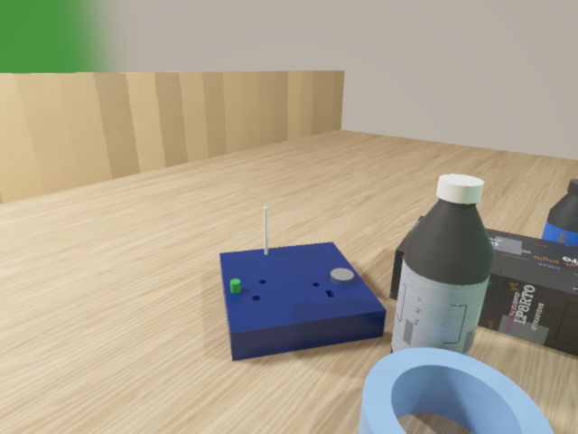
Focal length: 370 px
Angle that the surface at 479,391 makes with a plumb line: 0°
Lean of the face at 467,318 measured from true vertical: 0°
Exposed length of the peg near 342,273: 0.7 cm
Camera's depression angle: 22°
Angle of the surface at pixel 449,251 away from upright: 29°
